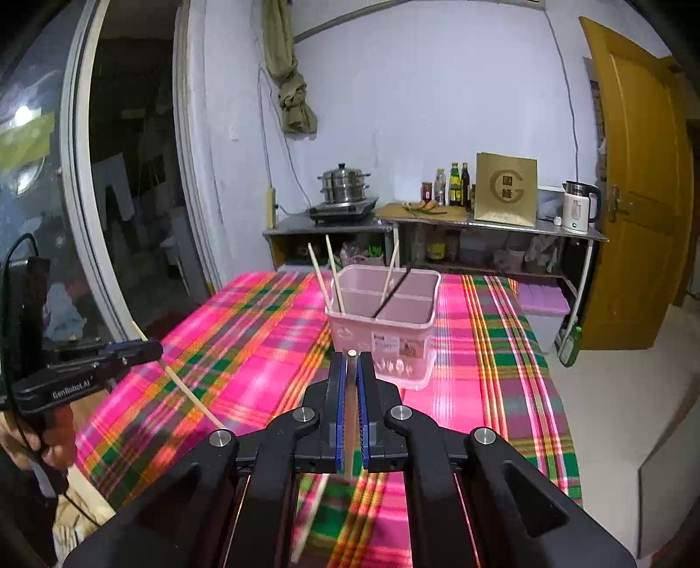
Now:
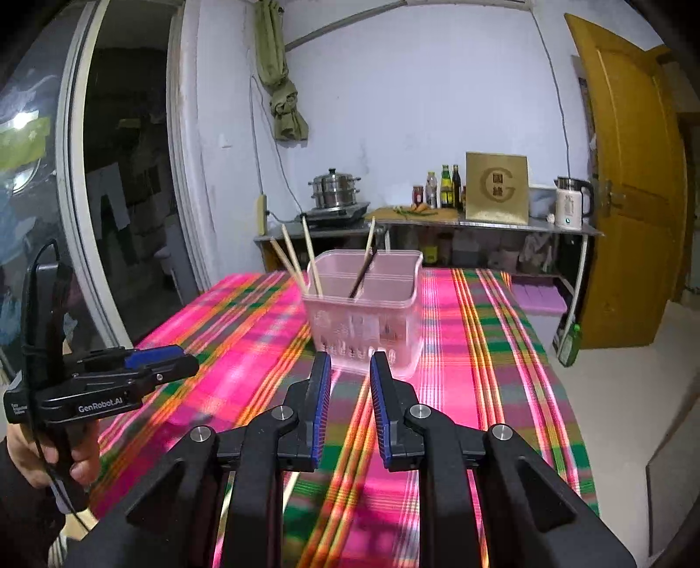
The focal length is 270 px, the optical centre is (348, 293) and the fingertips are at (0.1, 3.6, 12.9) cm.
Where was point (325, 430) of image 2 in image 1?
[344, 430]
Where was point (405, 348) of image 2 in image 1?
[421, 363]
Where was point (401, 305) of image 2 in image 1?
[421, 326]
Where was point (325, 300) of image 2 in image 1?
[349, 317]
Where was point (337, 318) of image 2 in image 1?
[360, 334]
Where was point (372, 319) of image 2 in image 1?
[393, 337]
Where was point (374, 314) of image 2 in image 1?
[396, 333]
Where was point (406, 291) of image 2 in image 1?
[425, 312]
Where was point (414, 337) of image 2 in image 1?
[429, 351]
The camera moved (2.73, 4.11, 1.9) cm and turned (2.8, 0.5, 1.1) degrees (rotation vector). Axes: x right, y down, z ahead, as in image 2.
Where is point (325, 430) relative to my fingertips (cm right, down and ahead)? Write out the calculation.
Match in image 1: (344, 430)
Lens distortion: too large to triangulate
Depth ≈ 27.1 cm
Right of the camera ≈ -2.5 cm
Down from the camera ≈ 15.2 cm
Offset = (right, down, depth) − fingertips = (-2.5, 15.2, 27.1) − (0.1, 3.6, 12.9) = (-2.6, 11.6, 14.2) cm
Is that point where the fingertips would close? no
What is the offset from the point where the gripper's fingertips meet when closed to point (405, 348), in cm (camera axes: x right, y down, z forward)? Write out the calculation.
Match in image 1: (421, 363)
Lens distortion: too large to triangulate
Depth ≈ 31.8 cm
Right of the camera ≈ 6.9 cm
Down from the camera ≈ 6.6 cm
Offset = (right, down, depth) − fingertips = (6.9, 6.6, 31.8) − (0.1, 3.6, 12.9) = (6.8, 3.0, 18.9) cm
Is that point where the fingertips would close? no
